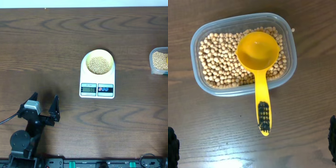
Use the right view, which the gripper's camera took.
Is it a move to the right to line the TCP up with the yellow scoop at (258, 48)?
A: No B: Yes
B
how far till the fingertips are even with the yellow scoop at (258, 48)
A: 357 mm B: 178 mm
B
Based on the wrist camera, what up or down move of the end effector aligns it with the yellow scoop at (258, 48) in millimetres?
Up: 19 mm
